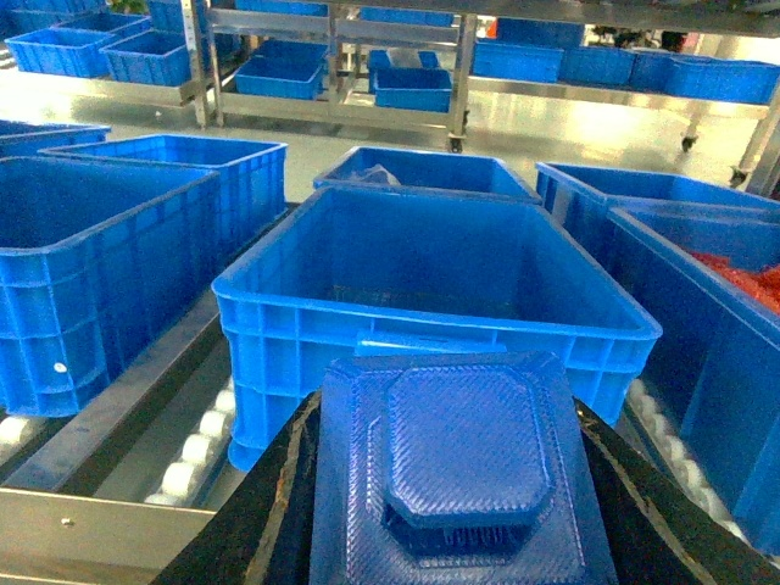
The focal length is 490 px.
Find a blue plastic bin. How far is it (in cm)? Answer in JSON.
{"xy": [429, 499], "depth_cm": 6.5}
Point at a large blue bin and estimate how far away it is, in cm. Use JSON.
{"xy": [421, 171], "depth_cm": 113.1}
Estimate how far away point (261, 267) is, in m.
0.42
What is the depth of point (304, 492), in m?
0.07
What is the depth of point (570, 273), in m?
0.53
